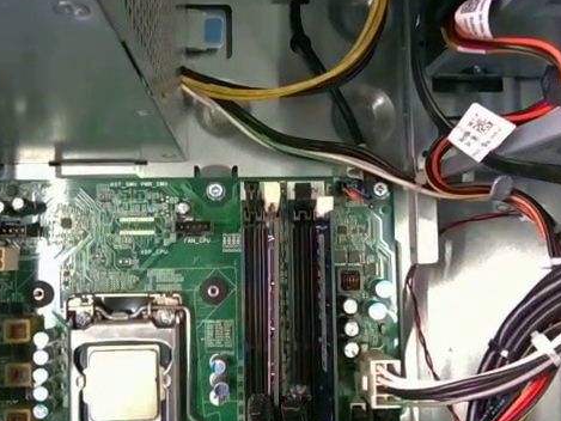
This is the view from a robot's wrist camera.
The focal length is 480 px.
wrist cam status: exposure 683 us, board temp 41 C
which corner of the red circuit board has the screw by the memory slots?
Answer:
Board's green, not red; top right corner.
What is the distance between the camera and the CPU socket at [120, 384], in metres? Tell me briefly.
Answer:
0.19 m from the camera.
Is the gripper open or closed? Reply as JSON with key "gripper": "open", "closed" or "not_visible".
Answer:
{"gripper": "not_visible"}
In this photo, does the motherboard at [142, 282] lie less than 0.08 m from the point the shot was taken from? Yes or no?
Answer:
No
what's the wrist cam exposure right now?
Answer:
683 us
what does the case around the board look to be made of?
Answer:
It looks like bare grey sheet metal.
